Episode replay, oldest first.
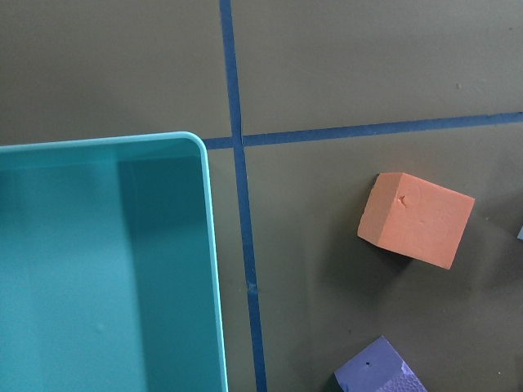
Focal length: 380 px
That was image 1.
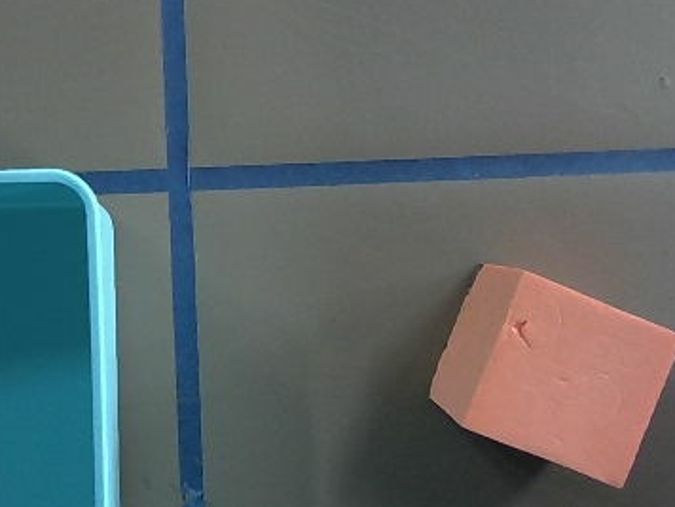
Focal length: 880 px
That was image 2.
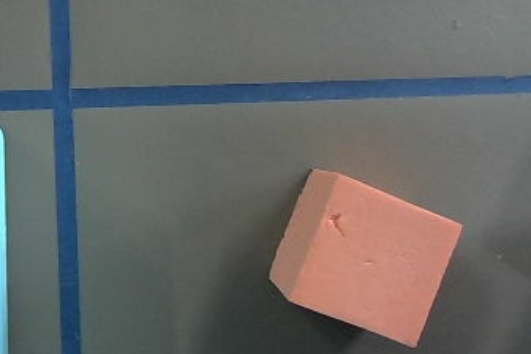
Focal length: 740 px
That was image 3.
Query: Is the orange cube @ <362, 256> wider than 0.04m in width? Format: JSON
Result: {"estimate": true}
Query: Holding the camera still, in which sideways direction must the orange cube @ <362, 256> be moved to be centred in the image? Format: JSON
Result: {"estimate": "left"}
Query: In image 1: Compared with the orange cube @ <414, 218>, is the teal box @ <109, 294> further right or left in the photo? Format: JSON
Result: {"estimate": "left"}
